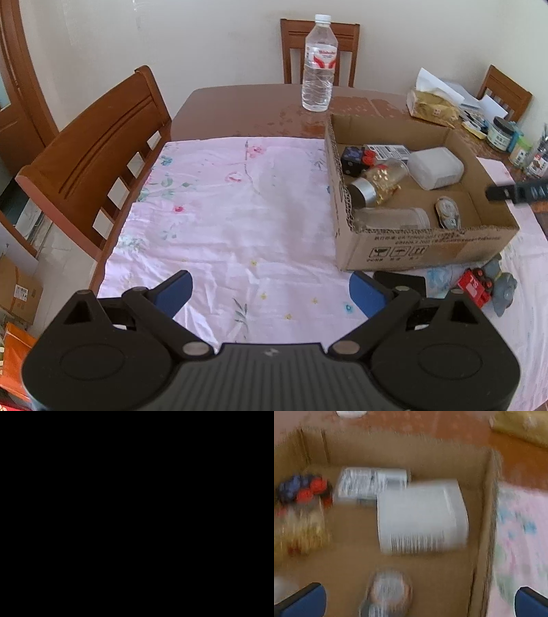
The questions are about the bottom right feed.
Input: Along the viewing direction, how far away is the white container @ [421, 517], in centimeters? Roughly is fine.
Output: 27
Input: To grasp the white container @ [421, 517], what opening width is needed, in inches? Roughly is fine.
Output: 3
